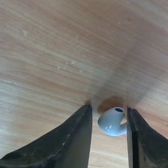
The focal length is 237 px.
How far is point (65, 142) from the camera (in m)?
0.09
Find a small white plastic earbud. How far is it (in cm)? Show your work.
Pixel: (112, 122)
Opposite edges: (98, 124), (121, 120)
Size in pixels = sqrt((121 - 98)**2 + (124 - 120)**2) = 23 px
Real size ~ 1.6 cm
Depth = focal length * real size / size in pixels = 237 * 1.6 / 23 = 16.5 cm
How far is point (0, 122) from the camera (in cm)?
14.5
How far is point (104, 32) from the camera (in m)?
0.12
